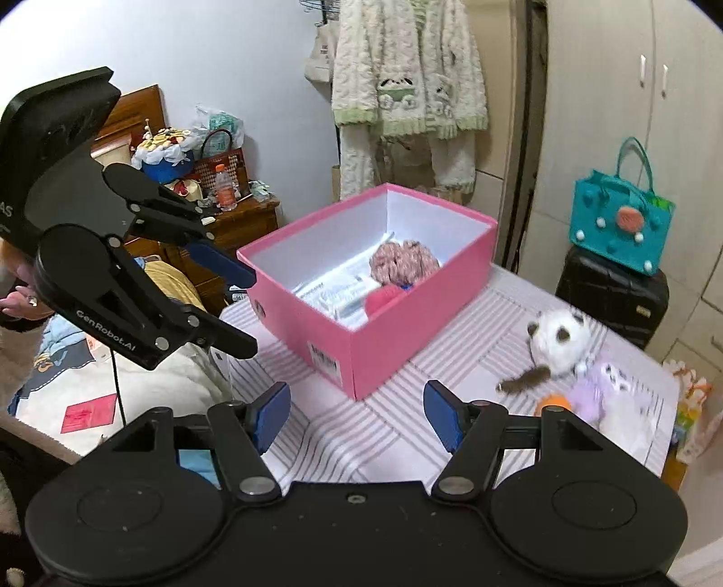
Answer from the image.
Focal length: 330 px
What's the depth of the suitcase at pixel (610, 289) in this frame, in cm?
Approx. 74.1 cm
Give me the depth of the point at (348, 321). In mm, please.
Approx. 447 mm
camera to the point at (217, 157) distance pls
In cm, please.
Approx. 116.8 cm
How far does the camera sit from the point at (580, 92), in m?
Approx. 0.680 m
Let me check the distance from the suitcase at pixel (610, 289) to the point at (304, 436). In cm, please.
Approx. 89.0 cm
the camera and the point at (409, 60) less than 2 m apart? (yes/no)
Yes
